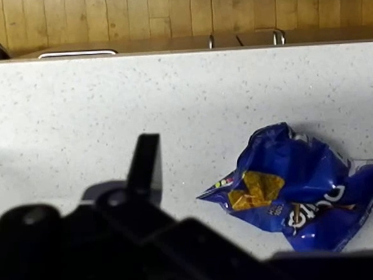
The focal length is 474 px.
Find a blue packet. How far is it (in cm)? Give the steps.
Pixel: (299, 192)
Endpoints: (241, 152), (367, 217)
Apparent size = √((367 - 241)² + (217 - 152)²) = 142 px
Actual size ≈ 12.9 cm
Depth = focal length × actual size / apparent size = 474 × 12.9 / 142 = 43.1 cm
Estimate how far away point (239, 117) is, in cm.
46.9
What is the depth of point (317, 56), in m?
0.454
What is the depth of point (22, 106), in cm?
47.5
